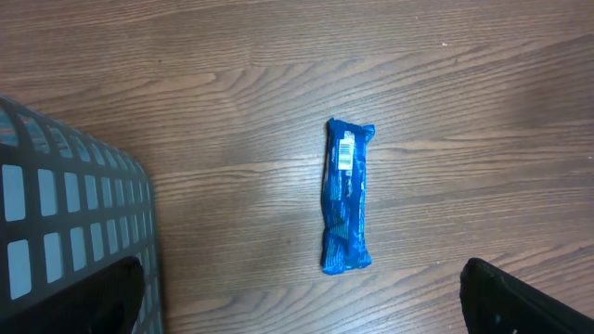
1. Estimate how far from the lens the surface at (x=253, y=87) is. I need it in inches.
15.5
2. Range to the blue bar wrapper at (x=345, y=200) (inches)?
14.4
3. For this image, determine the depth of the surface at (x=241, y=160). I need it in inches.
15.3
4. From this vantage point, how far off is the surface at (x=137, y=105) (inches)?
15.1
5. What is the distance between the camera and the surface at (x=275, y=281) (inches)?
15.0
